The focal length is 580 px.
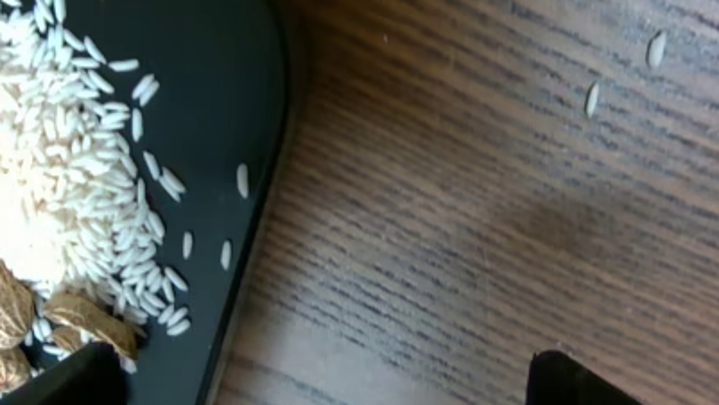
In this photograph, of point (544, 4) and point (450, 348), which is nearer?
point (544, 4)

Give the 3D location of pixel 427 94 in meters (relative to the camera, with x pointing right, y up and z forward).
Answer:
(0.014, 0.022, 0.117)

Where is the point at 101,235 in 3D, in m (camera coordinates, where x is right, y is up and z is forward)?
(-0.060, -0.008, 0.132)

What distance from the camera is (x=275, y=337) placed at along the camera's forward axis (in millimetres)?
140

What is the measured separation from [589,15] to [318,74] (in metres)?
0.053

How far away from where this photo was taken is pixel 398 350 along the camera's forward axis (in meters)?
0.134

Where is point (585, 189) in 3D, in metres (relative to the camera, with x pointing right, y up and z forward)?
(0.044, 0.003, 0.117)

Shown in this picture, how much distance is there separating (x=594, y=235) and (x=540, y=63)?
0.036 metres

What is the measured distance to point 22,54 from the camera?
12.2cm

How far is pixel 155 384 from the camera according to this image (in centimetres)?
14.5

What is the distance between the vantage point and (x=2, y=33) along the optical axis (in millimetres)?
122

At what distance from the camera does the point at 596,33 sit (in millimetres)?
109

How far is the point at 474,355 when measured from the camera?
0.431ft

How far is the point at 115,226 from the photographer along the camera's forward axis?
0.430 ft

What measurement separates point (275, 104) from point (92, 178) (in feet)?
0.149

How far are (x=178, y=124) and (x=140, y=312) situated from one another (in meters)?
0.048

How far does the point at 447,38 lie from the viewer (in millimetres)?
113

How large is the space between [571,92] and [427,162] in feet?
0.100

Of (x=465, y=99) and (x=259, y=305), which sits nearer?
(x=465, y=99)

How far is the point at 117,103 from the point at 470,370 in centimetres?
9.7
